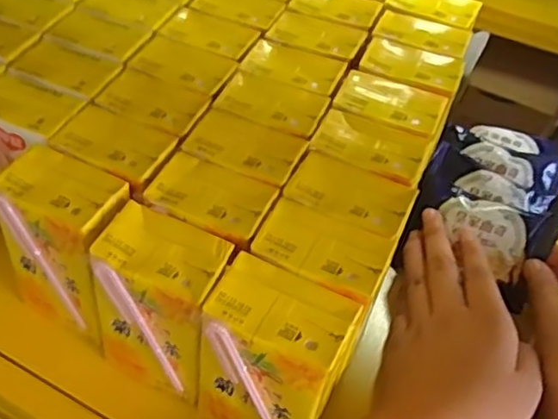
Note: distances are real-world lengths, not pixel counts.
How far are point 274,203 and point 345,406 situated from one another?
138 millimetres

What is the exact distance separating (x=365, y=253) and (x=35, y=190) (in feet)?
0.572

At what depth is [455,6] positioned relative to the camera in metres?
0.496

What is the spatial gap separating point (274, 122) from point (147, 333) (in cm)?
14.6

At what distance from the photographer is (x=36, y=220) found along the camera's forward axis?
0.314m

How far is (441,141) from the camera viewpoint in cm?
48.2

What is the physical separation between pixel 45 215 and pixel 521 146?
381mm

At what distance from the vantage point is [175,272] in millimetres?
297

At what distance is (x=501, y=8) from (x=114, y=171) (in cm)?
184.8

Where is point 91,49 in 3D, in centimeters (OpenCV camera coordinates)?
(-12.5, -10.6, 41.1)

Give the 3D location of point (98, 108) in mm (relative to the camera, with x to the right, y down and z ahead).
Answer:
(-109, -61, 371)

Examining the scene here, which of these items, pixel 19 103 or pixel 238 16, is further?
pixel 238 16

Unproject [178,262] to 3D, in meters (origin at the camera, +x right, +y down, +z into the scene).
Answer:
(-0.050, 0.026, 0.302)

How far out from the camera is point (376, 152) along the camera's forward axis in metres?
0.372

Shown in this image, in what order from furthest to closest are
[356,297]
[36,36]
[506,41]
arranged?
[506,41] > [36,36] > [356,297]

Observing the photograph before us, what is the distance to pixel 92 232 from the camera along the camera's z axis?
0.308 meters

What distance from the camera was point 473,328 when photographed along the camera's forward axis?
359mm

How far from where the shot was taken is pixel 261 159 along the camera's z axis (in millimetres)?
358

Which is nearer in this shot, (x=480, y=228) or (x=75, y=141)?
(x=75, y=141)

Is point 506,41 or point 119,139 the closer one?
point 119,139

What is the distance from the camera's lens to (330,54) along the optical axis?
439 millimetres

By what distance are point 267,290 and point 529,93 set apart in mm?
1507

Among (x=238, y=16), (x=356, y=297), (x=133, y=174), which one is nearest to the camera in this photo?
(x=356, y=297)
